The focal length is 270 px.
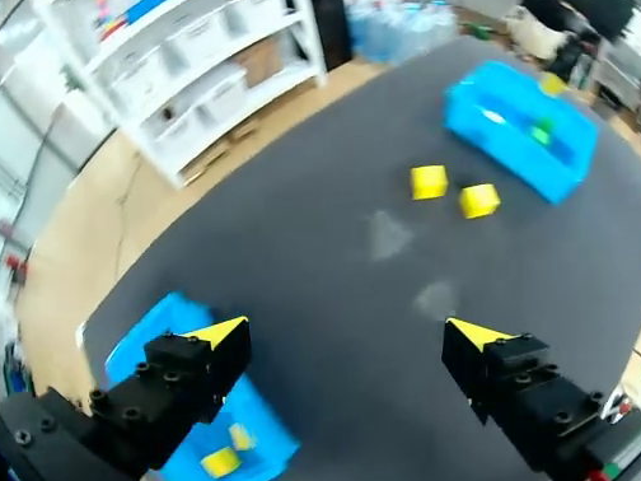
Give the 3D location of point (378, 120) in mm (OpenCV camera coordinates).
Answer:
(92, -196, 400)

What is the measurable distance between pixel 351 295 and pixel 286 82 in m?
1.49

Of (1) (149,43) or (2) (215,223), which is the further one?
(1) (149,43)

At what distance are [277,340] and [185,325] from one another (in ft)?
0.36

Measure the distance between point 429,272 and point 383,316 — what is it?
74 mm

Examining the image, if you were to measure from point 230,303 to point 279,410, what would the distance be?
0.485ft

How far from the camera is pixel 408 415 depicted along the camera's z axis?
0.24m

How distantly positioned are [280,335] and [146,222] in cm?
151.4

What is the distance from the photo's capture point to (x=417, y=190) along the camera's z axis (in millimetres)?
318

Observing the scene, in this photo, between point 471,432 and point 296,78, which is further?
point 296,78

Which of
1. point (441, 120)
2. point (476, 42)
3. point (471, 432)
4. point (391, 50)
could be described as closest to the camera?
point (471, 432)

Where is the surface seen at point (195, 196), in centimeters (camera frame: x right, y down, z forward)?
(-70.9, -23.5, 137.8)

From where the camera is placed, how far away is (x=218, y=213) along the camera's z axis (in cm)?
39.1

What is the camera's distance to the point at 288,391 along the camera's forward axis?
27.4cm

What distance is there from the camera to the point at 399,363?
10.32 inches

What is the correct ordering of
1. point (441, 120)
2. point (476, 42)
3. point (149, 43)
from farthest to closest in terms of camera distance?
1. point (149, 43)
2. point (476, 42)
3. point (441, 120)

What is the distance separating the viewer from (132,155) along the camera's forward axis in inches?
68.70

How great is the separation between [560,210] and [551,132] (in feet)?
0.54

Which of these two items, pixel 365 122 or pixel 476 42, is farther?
pixel 476 42

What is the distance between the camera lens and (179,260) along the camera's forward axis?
1.228 ft

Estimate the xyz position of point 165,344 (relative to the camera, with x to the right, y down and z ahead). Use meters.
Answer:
(-0.051, 0.034, 0.072)

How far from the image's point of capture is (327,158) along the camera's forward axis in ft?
1.27

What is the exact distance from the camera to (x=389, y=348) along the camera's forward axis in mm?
272
